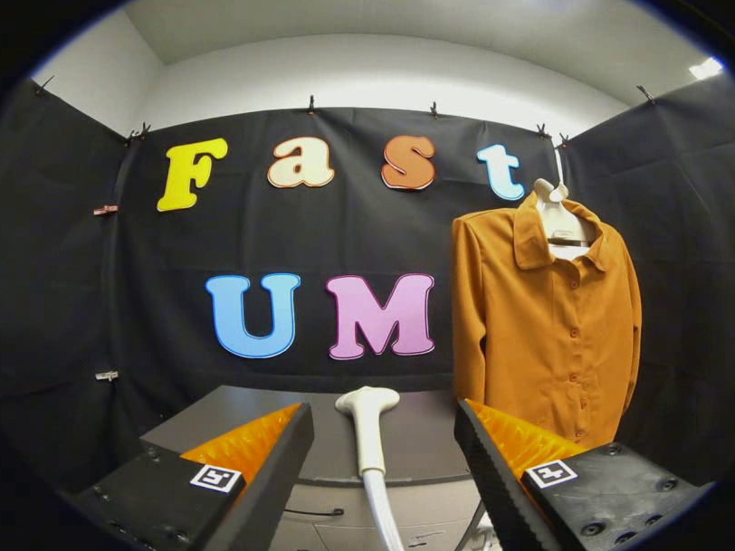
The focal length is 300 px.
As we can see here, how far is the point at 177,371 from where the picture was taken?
885mm

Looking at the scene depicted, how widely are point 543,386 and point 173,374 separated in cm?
115.8

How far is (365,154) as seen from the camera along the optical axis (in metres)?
1.030

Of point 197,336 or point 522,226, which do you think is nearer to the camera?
point 522,226

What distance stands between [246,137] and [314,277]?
0.697 m

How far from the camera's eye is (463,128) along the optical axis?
109.0 cm

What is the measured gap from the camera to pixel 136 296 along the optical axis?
0.881 metres

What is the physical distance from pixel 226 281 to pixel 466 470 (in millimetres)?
925

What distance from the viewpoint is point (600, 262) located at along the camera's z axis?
43.8 cm

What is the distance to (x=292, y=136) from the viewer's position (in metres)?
1.006

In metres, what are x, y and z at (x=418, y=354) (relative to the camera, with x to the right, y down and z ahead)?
(0.174, 0.310, 0.973)

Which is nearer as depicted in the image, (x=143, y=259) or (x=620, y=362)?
(x=620, y=362)

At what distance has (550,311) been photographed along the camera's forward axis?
439 mm

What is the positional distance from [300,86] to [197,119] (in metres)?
0.498

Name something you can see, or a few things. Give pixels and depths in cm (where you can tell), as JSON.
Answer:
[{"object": "hanger", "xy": [557, 210]}, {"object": "tabletop", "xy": [423, 444], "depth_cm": 37.0}]

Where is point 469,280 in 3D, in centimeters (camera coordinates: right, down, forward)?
(16.7, 1.0, 46.5)

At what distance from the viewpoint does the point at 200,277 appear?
922mm

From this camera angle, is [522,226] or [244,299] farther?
[244,299]
